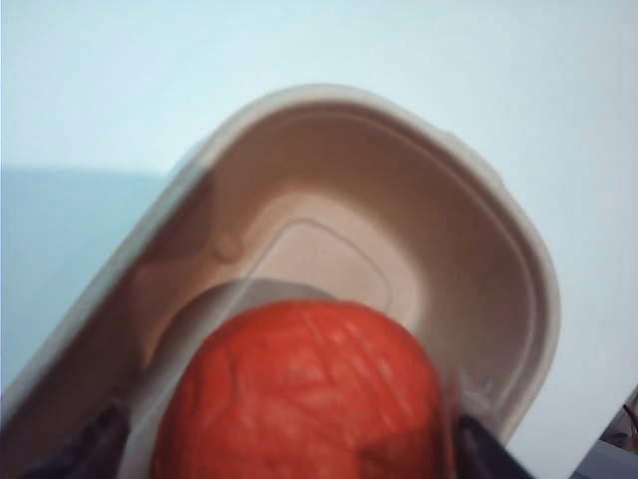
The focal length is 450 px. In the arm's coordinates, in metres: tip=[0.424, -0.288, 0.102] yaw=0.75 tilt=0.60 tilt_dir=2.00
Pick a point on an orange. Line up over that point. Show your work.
Orange: pixel (299, 398)
Where the gripper would land: (283, 422)
Gap right in the picture ≈ 0.002 m
Gap up in the picture ≈ 0.006 m
Picture right, in the arm's axes = (cos(yaw), sin(yaw)) = (cos(0.75), sin(0.75)) = (0.732, 0.682)
Picture up, in the arm's axes = (-sin(yaw), cos(yaw)) = (-0.682, 0.732)
Move = gap right × picture right + gap up × picture up = 0.002 × (0.732, 0.682) + 0.006 × (-0.682, 0.732) = (-0.003, 0.006) m
Target = tip + move = (0.424, -0.288) + (-0.003, 0.006) = (0.421, -0.282) m
Distance to move = √((-0.003)² + 0.006²) = 0.007 m
Lined up to begin with (within 0.02 m)? 0.007 < 0.02, so yes
